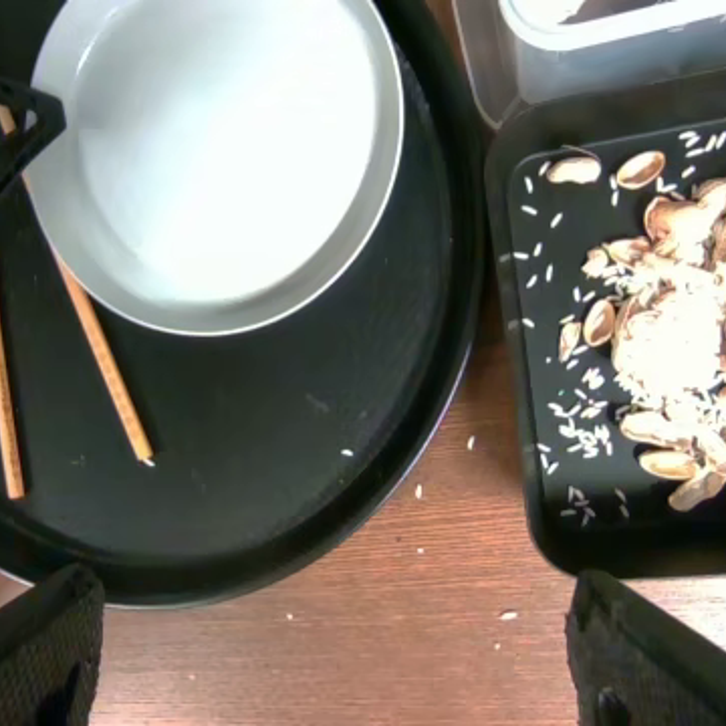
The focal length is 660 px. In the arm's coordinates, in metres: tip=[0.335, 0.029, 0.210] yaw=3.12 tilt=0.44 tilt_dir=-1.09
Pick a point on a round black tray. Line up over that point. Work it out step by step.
Round black tray: at (196, 527)
Spot straight below the gripper: (431, 422)
Error right in the image: about -0.120 m
Error up in the image: about -0.062 m
Image right, in the arm's axes = (cos(yaw), sin(yaw)) = (cos(3.12), sin(3.12)) = (-1.000, 0.022)
Image up, in the arm's axes = (-sin(yaw), cos(yaw)) = (-0.022, -1.000)
Move = error right * image right + error up * image up = -0.120 * (-1.000, 0.022) + (-0.062) * (-0.022, -1.000) = (0.121, 0.059) m
Goal = tip + move = (0.335, 0.029) + (0.121, 0.059) = (0.456, 0.088) m
Length of the move = sqrt(0.121^2 + 0.059^2) = 0.135 m
Lined up before moving (within 0.02 m)? 0.135 >= 0.02, so no
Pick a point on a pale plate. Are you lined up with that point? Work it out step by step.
Pale plate: at (212, 178)
Spot straight below the gripper: (431, 422)
Error right in the image: about -0.108 m
Error up in the image: about 0.114 m
Image right, in the arm's axes = (cos(yaw), sin(yaw)) = (cos(3.12), sin(3.12)) = (-1.000, 0.022)
Image up, in the arm's axes = (-sin(yaw), cos(yaw)) = (-0.022, -1.000)
Move = error right * image right + error up * image up = -0.108 * (-1.000, 0.022) + 0.114 * (-0.022, -1.000) = (0.105, -0.116) m
Goal = tip + move = (0.335, 0.029) + (0.105, -0.116) = (0.440, -0.087) m
Length of the move = sqrt(0.105^2 + (-0.116)^2) = 0.156 m
Lined up (within 0.02 m)? 0.156 >= 0.02, so no
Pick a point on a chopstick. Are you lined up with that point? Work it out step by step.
Chopstick: at (83, 309)
Spot straight below the gripper: (431, 422)
Error right in the image: about -0.179 m
Error up in the image: about 0.049 m
Image right, in the arm's axes = (cos(yaw), sin(yaw)) = (cos(3.12), sin(3.12)) = (-1.000, 0.022)
Image up, in the arm's axes = (-sin(yaw), cos(yaw)) = (-0.022, -1.000)
Move = error right * image right + error up * image up = -0.179 * (-1.000, 0.022) + 0.049 * (-0.022, -1.000) = (0.178, -0.053) m
Goal = tip + move = (0.335, 0.029) + (0.178, -0.053) = (0.513, -0.024) m
Length of the move = sqrt(0.178^2 + (-0.053)^2) = 0.186 m
Lined up (within 0.02 m)? 0.186 >= 0.02, so no
